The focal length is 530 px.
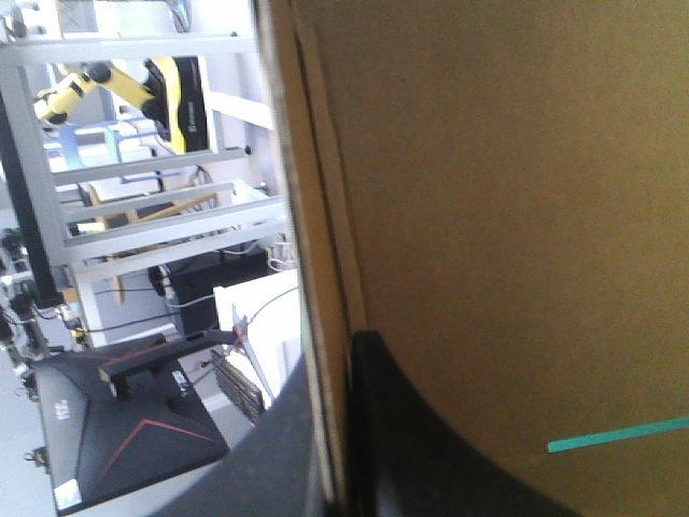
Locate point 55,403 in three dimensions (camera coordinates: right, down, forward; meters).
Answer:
(-0.700, 0.422, 1.323)

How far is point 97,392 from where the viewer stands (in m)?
1.341

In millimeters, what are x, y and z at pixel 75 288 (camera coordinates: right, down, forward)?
(-837, 178, 1702)

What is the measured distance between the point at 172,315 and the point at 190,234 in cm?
43.0

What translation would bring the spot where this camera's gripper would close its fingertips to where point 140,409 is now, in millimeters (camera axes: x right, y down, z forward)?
(-470, 386, 1140)

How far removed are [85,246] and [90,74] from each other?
1.872m

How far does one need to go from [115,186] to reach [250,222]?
164.4cm

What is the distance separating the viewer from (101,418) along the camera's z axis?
1.245 metres

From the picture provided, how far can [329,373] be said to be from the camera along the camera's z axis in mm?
94

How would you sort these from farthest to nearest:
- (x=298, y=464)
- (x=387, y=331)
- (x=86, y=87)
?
(x=86, y=87)
(x=387, y=331)
(x=298, y=464)

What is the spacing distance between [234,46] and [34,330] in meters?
1.251

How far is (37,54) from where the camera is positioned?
162.5 centimetres

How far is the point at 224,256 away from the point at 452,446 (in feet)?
7.114

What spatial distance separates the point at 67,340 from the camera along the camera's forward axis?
2.062m

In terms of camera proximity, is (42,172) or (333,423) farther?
(42,172)

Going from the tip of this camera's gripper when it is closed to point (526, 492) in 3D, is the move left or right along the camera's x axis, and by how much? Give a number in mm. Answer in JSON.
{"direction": "right", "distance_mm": 20}

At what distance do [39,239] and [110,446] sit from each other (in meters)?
0.735

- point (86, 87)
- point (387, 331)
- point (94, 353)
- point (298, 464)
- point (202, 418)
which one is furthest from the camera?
point (86, 87)

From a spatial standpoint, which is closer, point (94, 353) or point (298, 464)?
point (298, 464)

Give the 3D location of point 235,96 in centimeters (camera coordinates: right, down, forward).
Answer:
(-57.3, -74.2, 291.3)

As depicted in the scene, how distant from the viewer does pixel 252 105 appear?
9.004 ft

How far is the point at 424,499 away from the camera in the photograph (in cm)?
6.0

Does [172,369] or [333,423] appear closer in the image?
[333,423]

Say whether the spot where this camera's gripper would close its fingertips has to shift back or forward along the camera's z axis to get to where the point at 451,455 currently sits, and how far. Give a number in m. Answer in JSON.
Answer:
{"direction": "back", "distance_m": 0.049}

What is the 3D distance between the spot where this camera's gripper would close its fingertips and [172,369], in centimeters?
138.9

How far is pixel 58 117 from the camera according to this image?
3232mm

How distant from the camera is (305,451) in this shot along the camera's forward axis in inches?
2.86
